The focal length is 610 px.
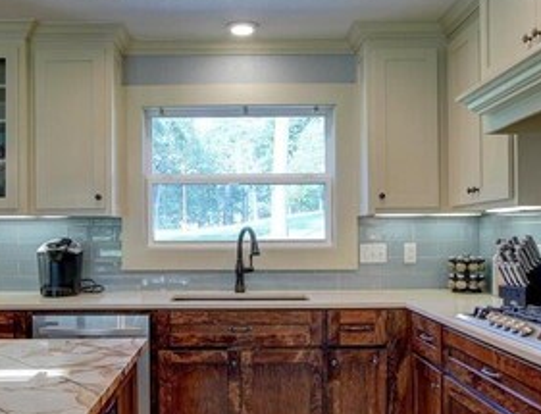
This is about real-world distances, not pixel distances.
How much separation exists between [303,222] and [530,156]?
147 cm

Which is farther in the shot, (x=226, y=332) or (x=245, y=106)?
(x=245, y=106)

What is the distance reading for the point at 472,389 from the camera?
229 cm

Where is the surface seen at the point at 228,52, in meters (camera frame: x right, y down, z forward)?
(-0.26, -0.91, 3.72)

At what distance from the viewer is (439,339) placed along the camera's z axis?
8.70 ft

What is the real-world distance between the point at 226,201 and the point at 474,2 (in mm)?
1721

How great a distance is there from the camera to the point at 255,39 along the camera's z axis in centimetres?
368

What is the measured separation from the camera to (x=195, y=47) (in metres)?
3.70

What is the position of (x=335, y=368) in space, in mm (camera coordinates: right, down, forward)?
(326, 826, 3087)

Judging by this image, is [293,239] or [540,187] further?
[293,239]

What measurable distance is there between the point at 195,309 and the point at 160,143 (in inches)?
46.8

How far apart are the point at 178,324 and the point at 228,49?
1679 millimetres

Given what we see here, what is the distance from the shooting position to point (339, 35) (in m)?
3.66

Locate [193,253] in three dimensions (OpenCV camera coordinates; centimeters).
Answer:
(-47, 29, 367)

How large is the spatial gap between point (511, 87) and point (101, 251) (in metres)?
2.44

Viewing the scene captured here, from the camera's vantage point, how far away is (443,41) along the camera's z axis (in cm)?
352

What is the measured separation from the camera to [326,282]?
3740 mm

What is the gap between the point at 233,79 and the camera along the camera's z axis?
3.72 m

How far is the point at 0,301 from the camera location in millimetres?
3148

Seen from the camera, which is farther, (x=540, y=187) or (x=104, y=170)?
(x=104, y=170)

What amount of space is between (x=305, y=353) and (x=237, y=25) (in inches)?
71.4
